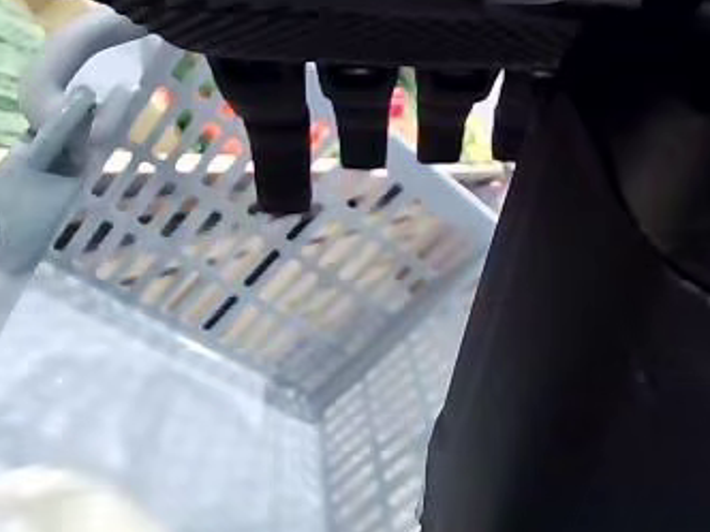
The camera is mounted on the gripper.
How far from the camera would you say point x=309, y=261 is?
Approximately 39.7 cm
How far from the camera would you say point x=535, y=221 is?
Approximately 5.9 cm
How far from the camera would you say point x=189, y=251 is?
Approximately 37.5 cm
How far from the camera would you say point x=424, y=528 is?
Approximately 8.7 cm
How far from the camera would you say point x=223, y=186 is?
Approximately 36.5 cm
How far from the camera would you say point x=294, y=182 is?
Approximately 15.9 cm
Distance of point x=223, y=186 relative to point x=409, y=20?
Approximately 30.7 cm
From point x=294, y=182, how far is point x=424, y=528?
Approximately 9.4 cm
